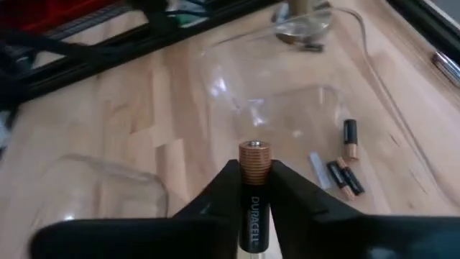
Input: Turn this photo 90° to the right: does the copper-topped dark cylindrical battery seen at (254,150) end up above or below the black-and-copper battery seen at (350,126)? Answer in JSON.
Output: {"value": "above"}
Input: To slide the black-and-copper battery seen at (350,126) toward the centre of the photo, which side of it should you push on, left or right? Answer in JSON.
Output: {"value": "right"}
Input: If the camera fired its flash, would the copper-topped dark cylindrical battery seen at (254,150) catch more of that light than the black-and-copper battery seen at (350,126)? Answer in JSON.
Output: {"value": "yes"}
